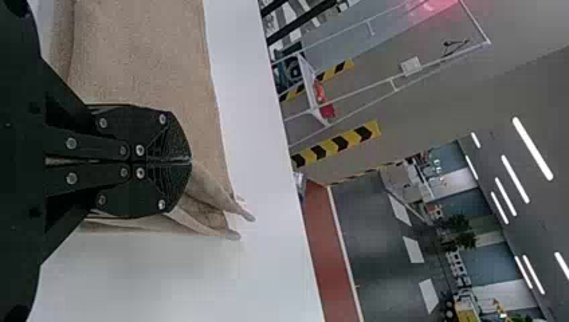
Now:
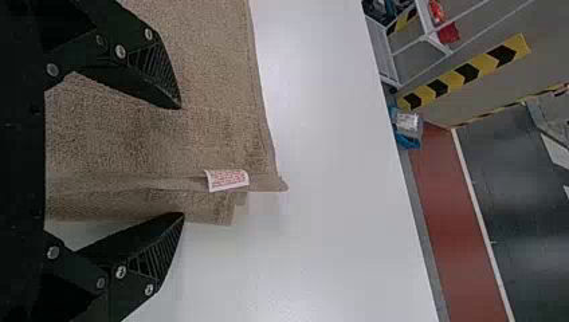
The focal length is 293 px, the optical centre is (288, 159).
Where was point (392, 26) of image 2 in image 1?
[284, 95]
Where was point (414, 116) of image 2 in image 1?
[298, 173]
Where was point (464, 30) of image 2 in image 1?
[339, 110]
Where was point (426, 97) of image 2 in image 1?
[309, 158]
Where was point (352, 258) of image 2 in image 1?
[275, 294]
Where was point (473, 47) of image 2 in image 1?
[344, 124]
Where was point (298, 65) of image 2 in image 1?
[238, 142]
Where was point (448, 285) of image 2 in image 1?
out of view
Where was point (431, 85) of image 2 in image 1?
[313, 149]
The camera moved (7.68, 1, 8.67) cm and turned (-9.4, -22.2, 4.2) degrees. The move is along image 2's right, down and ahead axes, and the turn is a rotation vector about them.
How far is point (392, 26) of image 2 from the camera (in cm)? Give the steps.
Match in image 1: (284, 95)
Lens distortion: small
Without the rotation = (284, 95) rotated by (9.4, 22.2, -4.2) degrees = (399, 31)
Parallax in x = 399 - 392 = 7 px, too small to triangulate
Depth by eye ≈ 228.6 cm
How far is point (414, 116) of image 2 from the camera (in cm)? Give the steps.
Match in image 1: (298, 173)
Lens distortion: small
Without the rotation = (298, 173) rotated by (9.4, 22.2, -4.2) degrees = (419, 118)
Parallax in x = 419 - 414 = 5 px, too small to triangulate
Depth by eye ≈ 195.7 cm
